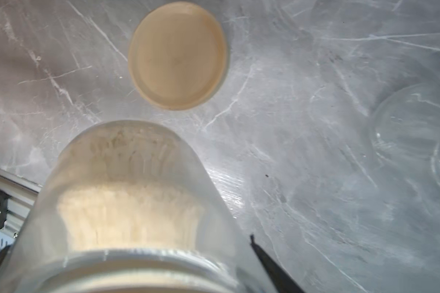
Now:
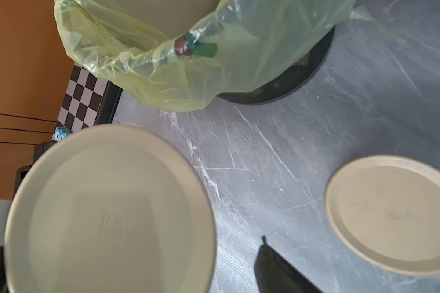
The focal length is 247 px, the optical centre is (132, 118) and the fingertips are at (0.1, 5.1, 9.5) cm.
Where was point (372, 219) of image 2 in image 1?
[162, 69]
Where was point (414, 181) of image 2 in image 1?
[187, 23]
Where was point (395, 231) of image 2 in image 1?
[177, 75]
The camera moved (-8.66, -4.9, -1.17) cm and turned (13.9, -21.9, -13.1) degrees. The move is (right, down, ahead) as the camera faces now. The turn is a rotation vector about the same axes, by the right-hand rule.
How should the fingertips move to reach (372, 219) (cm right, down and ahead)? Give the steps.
Match in image 1: (162, 69)
Lens distortion: small
With the camera's turn undone = (162, 69) rotated by (-13.9, 21.9, 13.1) degrees = (271, 148)
Disparity in x = 271 - 372 = -101 px
Pixels from centre = 271 - 132 = 139 px
Depth = (focal length * move right - pixels from centre * move ahead) / disparity = (247 * (-8.66) - 139 * (-1.17)) / (-101) = (-2139.02 - (-162.63)) / (-101) = -1976.39 / (-101) = 19.6 cm
Right of the camera: about 19.1 cm
Down from the camera: about 7.5 cm
From the fingertips = (right, down, depth) - fingertips = (19.1, 7.5, 19.6) - (0.1, 5.1, 9.5) = (19.0, 2.4, 10.1) cm
Is that point where the fingertips would close? no
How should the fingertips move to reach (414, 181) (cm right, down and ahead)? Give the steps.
Match in image 1: (187, 23)
Lens distortion: small
With the camera's turn undone = (187, 23) rotated by (-13.9, 21.9, 13.1) degrees = (311, 104)
Disparity in x = 311 - 414 = -103 px
Pixels from centre = 311 - 132 = 179 px
Depth = (focal length * move right - pixels from centre * move ahead) / disparity = (247 * (-8.66) - 179 * (-1.17)) / (-103) = (-2139.02 - (-209.43)) / (-103) = -1929.59 / (-103) = 18.7 cm
Right of the camera: about 21.5 cm
Down from the camera: about 4.5 cm
From the fingertips = (right, down, depth) - fingertips = (21.5, 4.5, 18.7) - (0.1, 5.1, 9.5) = (21.4, -0.6, 9.2) cm
Is that point where the fingertips would close? no
